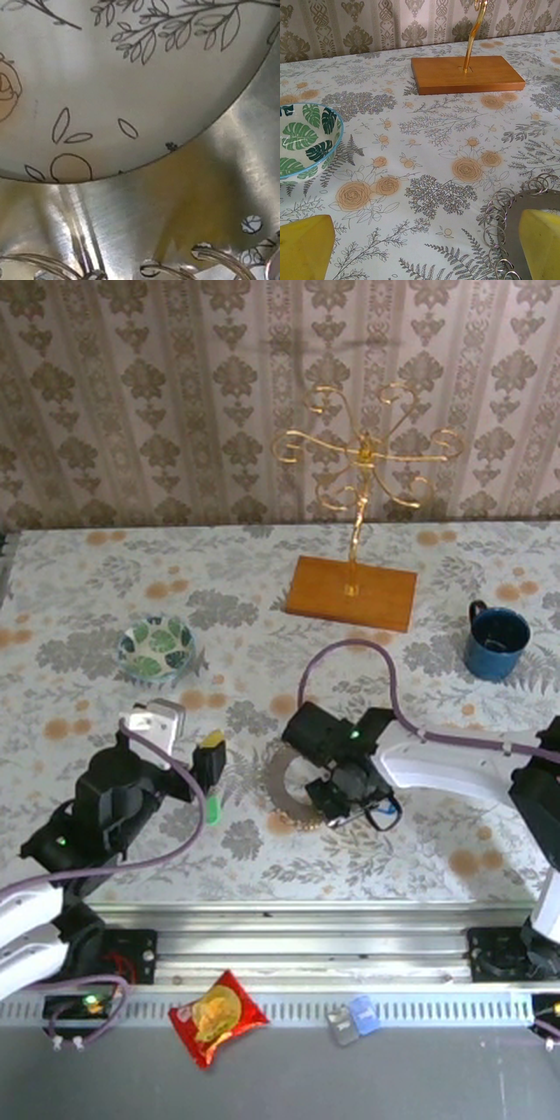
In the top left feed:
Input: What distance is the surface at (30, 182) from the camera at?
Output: 9.7 cm.
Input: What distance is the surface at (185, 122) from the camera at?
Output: 9.6 cm.
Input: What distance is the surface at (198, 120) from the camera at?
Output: 9.6 cm.
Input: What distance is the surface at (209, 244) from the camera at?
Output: 10.4 cm.
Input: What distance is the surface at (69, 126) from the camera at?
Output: 9.4 cm.
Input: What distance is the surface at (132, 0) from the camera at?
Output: 8.7 cm.
